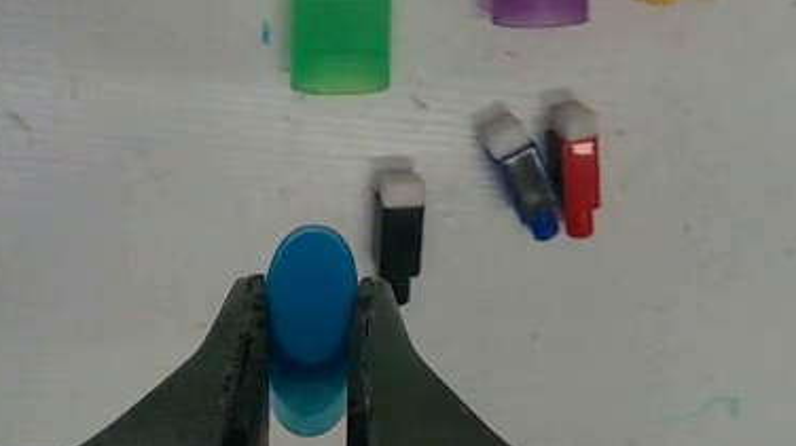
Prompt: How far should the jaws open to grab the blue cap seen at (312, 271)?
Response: 1.4 centimeters.

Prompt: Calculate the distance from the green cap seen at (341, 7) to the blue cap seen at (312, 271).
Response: 9.1 centimeters.

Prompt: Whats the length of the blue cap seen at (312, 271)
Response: 2.4 centimeters.

